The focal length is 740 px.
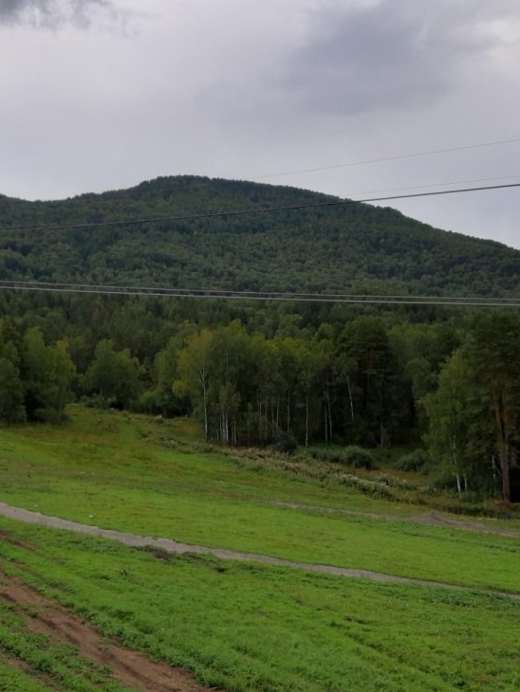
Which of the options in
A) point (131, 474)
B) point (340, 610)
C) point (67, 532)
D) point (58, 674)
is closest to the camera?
point (58, 674)

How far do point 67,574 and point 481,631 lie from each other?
9.54 metres

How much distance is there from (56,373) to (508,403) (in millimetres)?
44646

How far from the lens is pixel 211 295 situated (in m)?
25.8

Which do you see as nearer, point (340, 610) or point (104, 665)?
point (104, 665)

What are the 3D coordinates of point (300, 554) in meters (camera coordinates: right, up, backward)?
(1.30, -6.75, -23.85)

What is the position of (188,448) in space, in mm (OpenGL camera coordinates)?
(-6347, -9173, -65314)

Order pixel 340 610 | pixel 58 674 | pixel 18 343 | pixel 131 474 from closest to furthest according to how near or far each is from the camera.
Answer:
pixel 58 674
pixel 340 610
pixel 131 474
pixel 18 343

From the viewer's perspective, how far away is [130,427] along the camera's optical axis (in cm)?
7655

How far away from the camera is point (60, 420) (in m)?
75.1

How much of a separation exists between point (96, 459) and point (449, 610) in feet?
118

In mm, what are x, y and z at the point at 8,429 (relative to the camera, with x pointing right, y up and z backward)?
(-22937, -7709, -67152)

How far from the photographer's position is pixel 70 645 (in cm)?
1283

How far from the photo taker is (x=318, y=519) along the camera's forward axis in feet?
112

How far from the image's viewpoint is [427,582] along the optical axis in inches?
863

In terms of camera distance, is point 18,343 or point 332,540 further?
point 18,343

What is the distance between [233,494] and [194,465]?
1316cm

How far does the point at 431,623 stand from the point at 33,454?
121ft

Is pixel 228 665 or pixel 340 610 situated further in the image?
pixel 340 610

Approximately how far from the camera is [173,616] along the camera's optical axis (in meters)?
15.1

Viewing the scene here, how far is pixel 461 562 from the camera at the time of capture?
2626cm

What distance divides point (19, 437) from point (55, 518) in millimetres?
35625

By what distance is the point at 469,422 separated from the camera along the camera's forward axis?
58.0 meters
